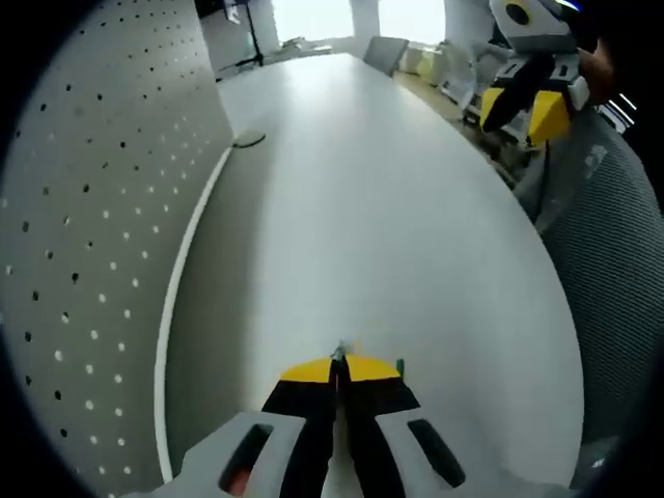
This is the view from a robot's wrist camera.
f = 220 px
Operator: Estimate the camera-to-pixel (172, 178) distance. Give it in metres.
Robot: Approximately 0.166m.
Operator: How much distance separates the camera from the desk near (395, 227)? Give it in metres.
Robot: Approximately 0.185m.
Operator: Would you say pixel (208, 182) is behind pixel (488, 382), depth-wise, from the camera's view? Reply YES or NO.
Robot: YES.
